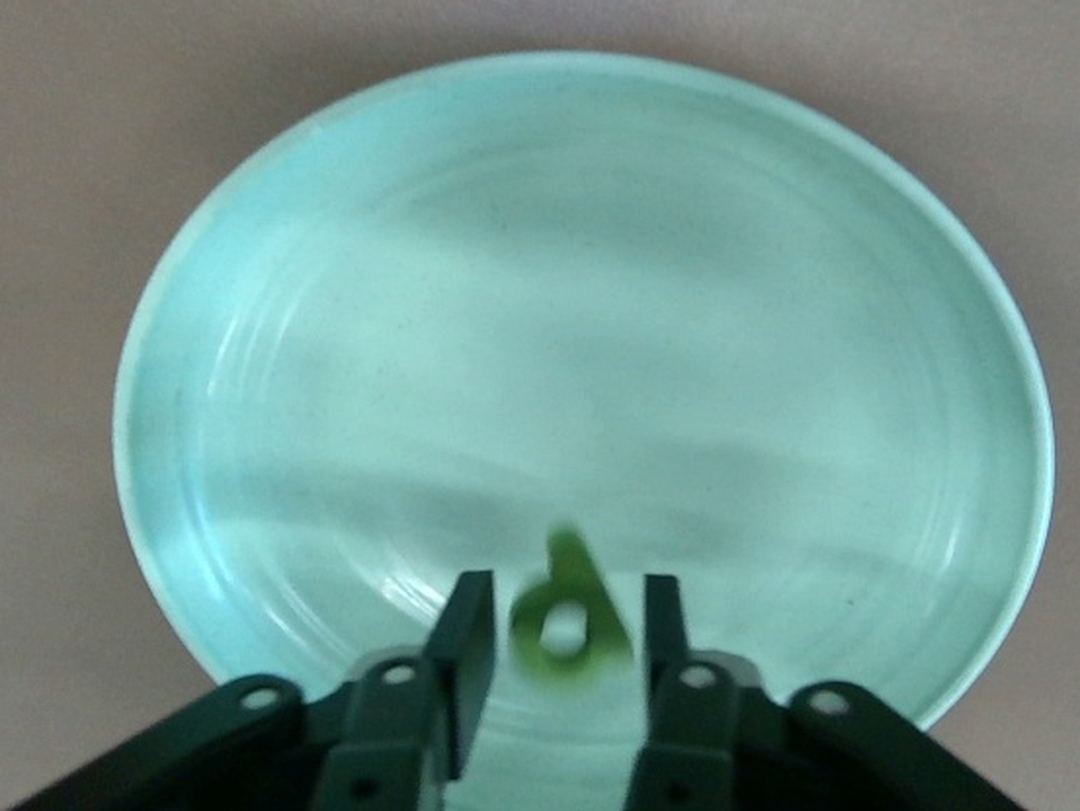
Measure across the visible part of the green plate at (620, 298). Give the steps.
True size ≈ 18.3 cm
Edges: (123, 358), (1048, 402)
Size in pixels = √((1048 - 123)² + (402 - 358)²) = 926 px
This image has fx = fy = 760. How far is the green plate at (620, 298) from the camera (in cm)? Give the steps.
Distance = focal length × true size / size in pixels = 760 × 18.3 / 926 = 15.0 cm
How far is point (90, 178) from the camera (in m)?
0.163
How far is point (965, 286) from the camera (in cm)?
14.5
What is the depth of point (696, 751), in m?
0.094
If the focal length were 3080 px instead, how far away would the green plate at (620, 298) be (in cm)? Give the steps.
Distance = focal length × true size / size in pixels = 3080 × 18.3 / 926 = 60.9 cm
